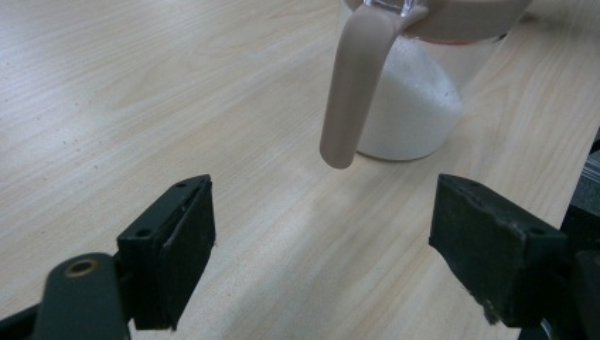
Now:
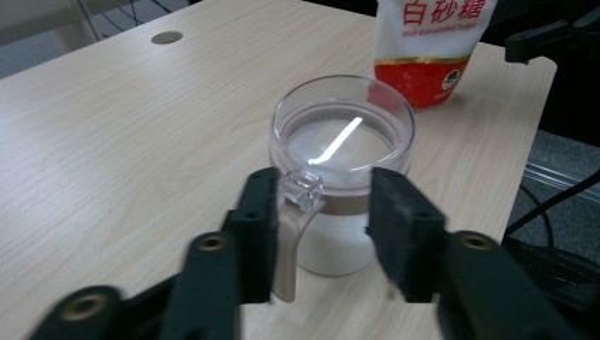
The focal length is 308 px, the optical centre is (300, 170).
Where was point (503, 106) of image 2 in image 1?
[586, 29]
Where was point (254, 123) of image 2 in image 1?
[295, 14]
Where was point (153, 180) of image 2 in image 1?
[178, 53]
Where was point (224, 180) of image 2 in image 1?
[260, 61]
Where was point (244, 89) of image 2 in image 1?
out of view
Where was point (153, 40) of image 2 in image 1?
out of view
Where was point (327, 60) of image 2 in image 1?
out of view
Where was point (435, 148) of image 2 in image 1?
[505, 58]
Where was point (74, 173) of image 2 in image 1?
[87, 37]
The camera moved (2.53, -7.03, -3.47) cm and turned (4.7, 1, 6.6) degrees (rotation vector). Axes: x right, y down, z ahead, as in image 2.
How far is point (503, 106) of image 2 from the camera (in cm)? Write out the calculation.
Match in image 1: (586, 29)
Lens distortion: small
Without the rotation = (586, 29) rotated by (-4.7, -1, -6.6) degrees = (550, 31)
Parallax in y = 31 - 106 = -75 px
Pixels from centre = 31 - 170 = -139 px
Depth = (focal length * move down - pixels from centre * move ahead) / parallax = (308 * (-7.03) - (-139) * (-3.47)) / (-75) = (-2165.24 - 482.33) / (-75) = -2647.57 / (-75) = 35.3 cm
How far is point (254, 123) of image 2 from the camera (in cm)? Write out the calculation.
Match in image 1: (295, 14)
Lens distortion: small
Without the rotation = (295, 14) rotated by (-4.7, -1, -6.6) degrees = (274, 46)
Parallax in y = 46 - 123 = -77 px
Pixels from centre = 46 - 170 = -124 px
Depth = (focal length * move down - pixels from centre * move ahead) / parallax = (308 * (-7.03) - (-124) * (-3.47)) / (-77) = (-2165.24 - 430.28) / (-77) = -2595.52 / (-77) = 33.7 cm
